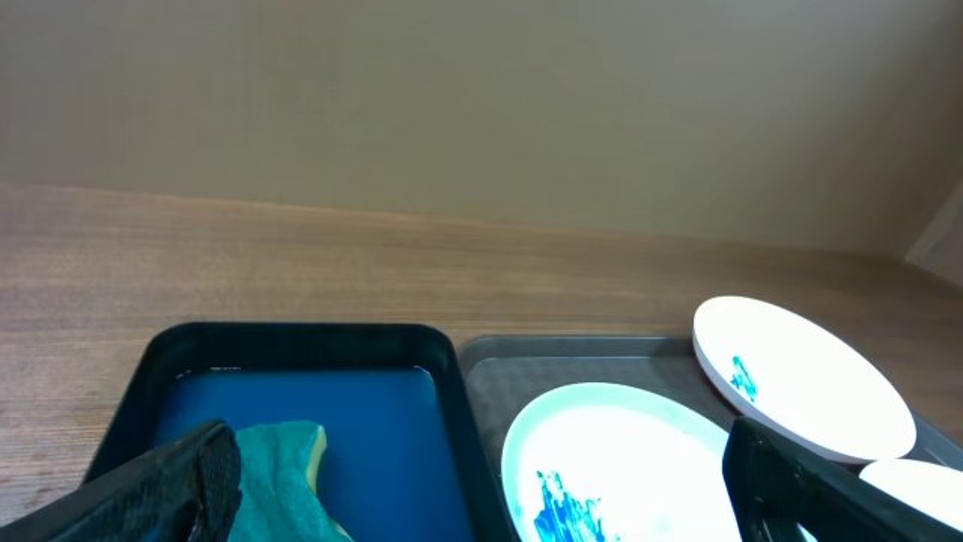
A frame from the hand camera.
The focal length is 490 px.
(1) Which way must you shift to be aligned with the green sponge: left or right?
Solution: From what I can see, left.
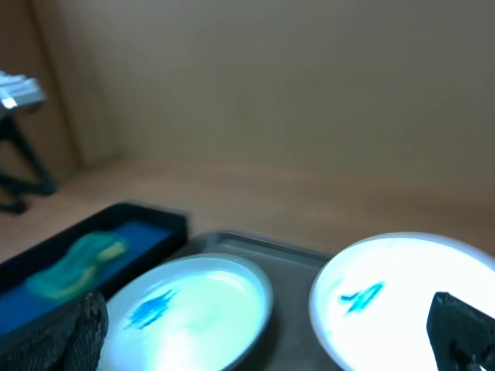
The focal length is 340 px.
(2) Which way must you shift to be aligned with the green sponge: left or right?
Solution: From what I can see, left.
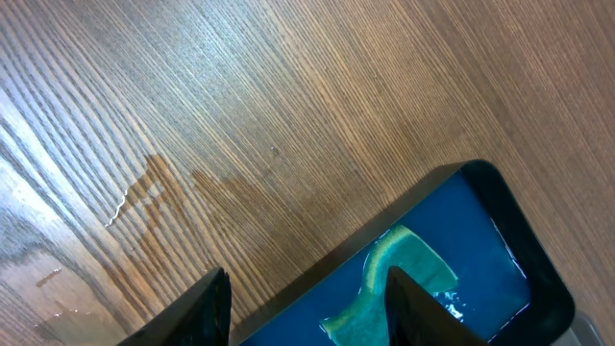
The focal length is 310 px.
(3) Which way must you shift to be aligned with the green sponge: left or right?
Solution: From what I can see, right.
